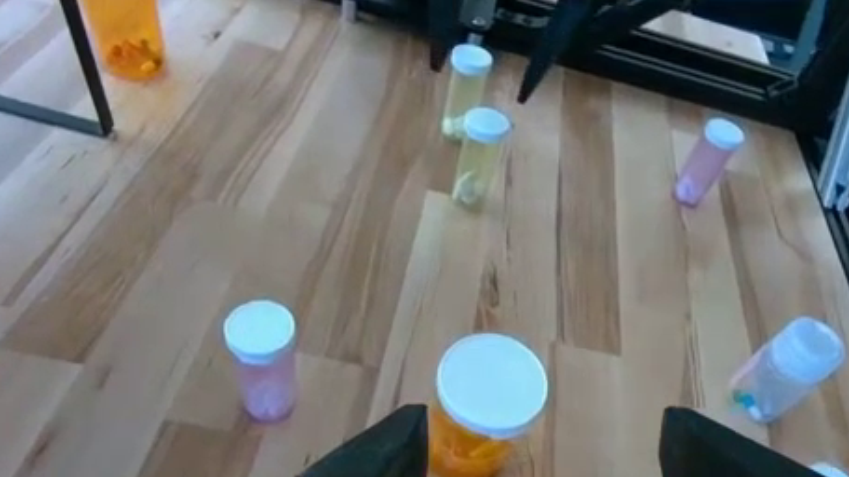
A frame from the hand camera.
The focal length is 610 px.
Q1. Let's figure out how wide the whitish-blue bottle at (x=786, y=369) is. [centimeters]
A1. about 3 cm

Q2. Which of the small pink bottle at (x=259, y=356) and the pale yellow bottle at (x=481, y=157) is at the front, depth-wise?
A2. the small pink bottle

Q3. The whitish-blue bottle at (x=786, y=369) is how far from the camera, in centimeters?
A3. about 31 cm

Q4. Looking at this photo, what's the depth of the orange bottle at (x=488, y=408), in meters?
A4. about 0.23 m

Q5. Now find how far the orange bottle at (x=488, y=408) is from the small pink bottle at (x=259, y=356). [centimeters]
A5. about 9 cm

